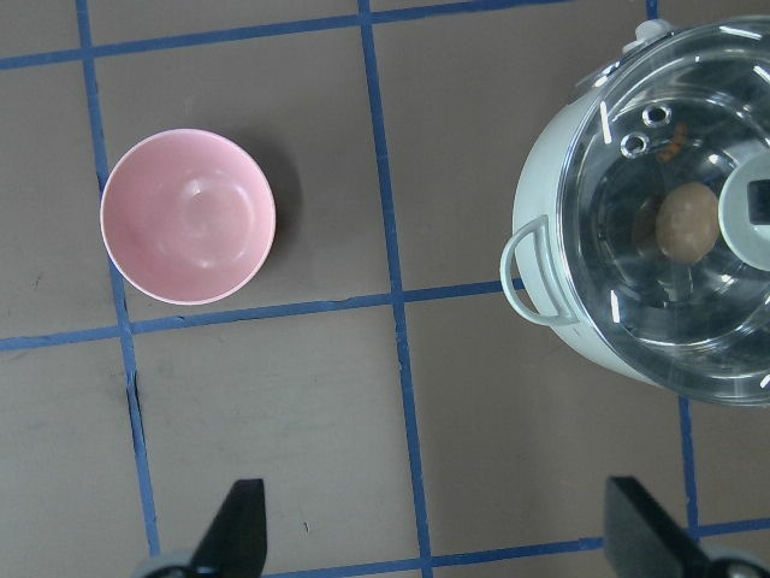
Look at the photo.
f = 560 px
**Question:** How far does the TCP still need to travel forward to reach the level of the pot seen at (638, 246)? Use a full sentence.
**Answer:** For the fingertips to be even with the pot seen at (638, 246), the arm must advance 9.9 inches.

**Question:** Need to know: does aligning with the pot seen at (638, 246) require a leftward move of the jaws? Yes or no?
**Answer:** no

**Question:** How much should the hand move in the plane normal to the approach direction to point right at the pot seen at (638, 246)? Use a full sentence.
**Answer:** It's 6.7 inches right and 2.5 inches up in the gripper's frame.

